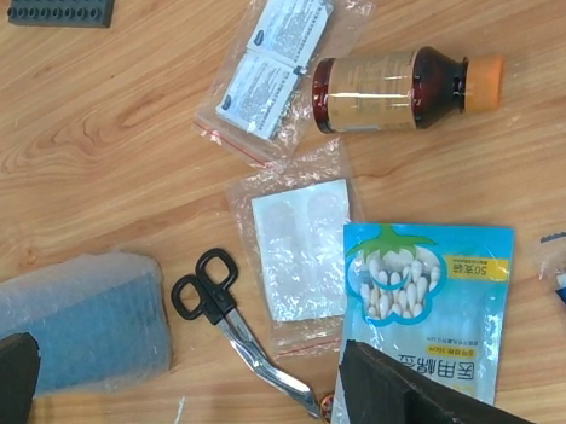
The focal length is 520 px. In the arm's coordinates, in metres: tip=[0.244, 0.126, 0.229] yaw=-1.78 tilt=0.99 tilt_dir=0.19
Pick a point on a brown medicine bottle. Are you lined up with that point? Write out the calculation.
Brown medicine bottle: at (392, 89)
Where the gripper would land, going straight down: (368, 313)
Offset right in the image: about 0.022 m
Offset up in the image: about 0.124 m
Image right, in the arm's axes = (cos(yaw), sin(yaw)) = (cos(-1.78), sin(-1.78)) = (-0.208, -0.978)
Image up, in the arm's axes = (-sin(yaw), cos(yaw)) = (0.978, -0.208)
Move = offset right * image right + offset up * image up = 0.022 * (-0.208, -0.978) + 0.124 * (0.978, -0.208) = (0.117, -0.047) m
Target = tip + move = (0.244, 0.126) + (0.117, -0.047) = (0.361, 0.079) m
Distance to move = sqrt(0.117^2 + (-0.047)^2) = 0.126 m
Lined up (within 0.02 m)? 0.126 >= 0.02, so no
